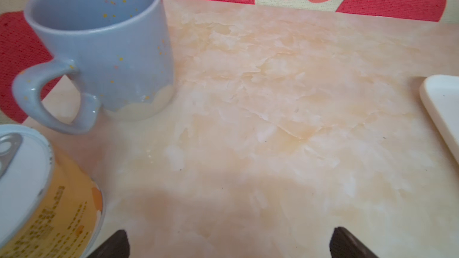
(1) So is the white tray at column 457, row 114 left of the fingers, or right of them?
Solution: right
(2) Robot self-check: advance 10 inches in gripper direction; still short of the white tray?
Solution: no
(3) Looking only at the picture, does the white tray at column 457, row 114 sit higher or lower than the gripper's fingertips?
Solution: higher
